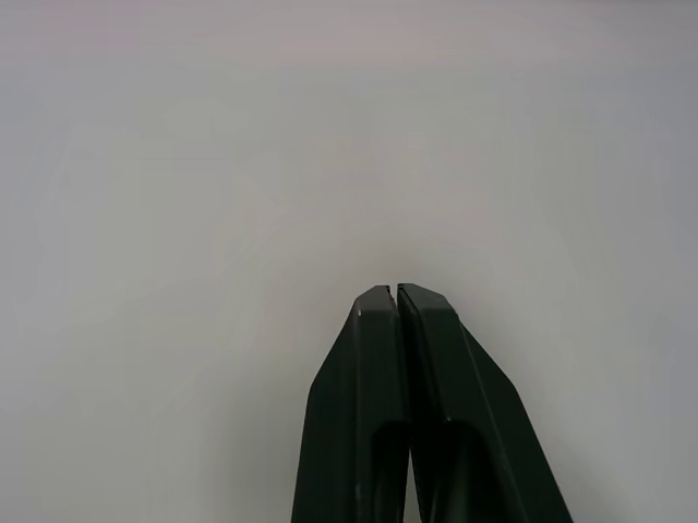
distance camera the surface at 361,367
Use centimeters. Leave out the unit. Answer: 6.4
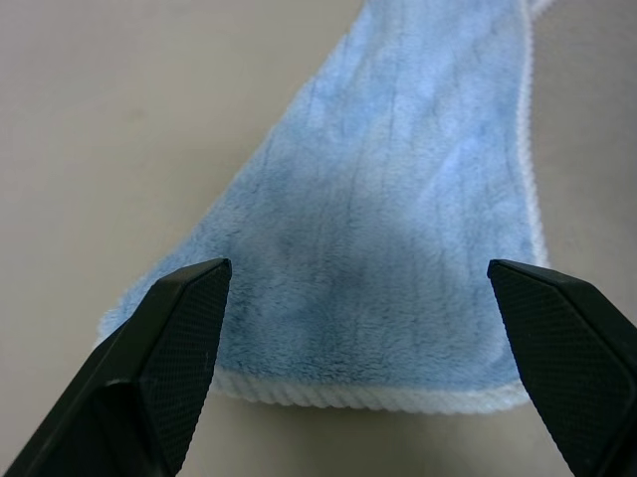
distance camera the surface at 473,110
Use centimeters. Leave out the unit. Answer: 19.6
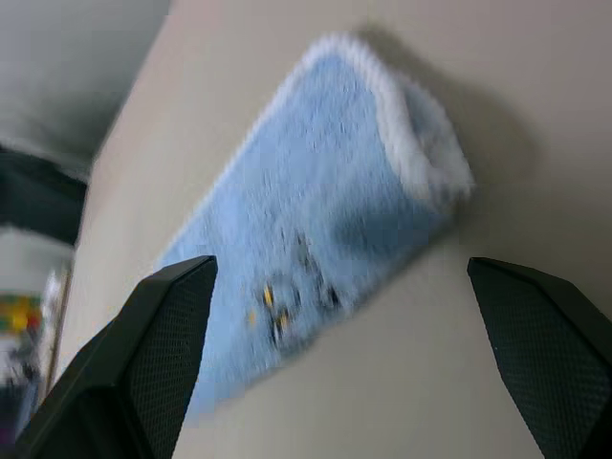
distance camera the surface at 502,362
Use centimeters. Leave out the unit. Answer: 8.6
